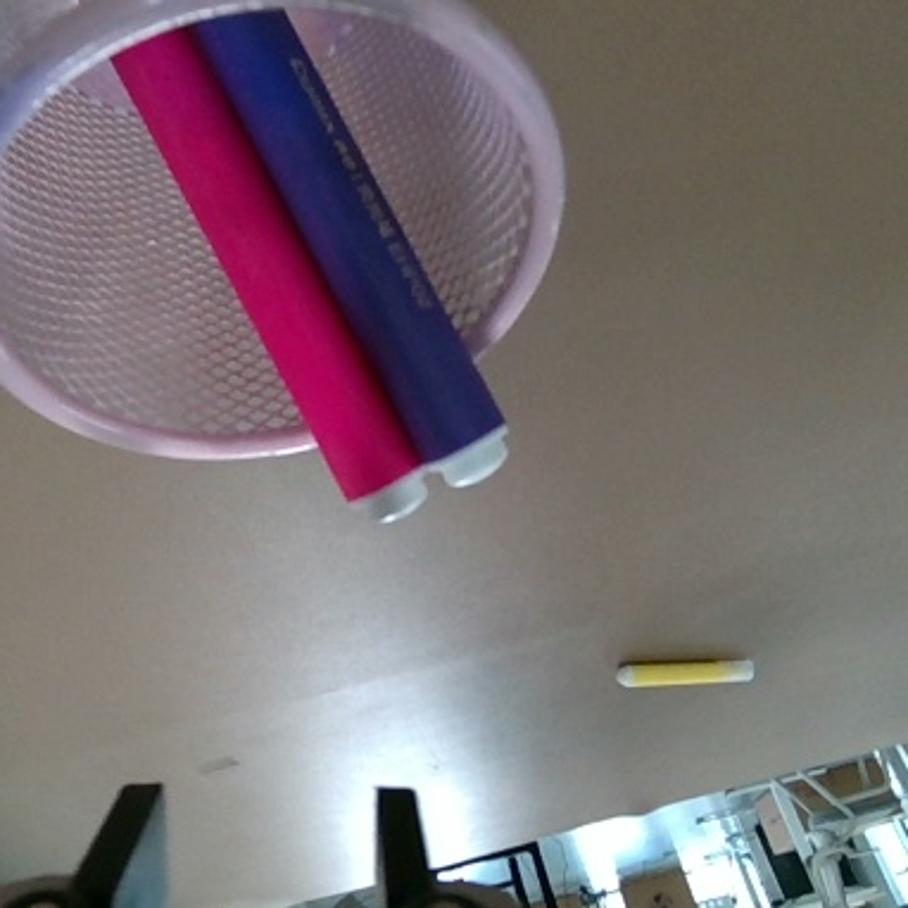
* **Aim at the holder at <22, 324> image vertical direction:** up
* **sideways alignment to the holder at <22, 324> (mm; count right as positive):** -39
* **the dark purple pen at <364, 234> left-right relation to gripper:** right
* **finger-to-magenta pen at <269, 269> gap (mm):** 99
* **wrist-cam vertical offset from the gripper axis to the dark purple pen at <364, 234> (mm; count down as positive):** -103
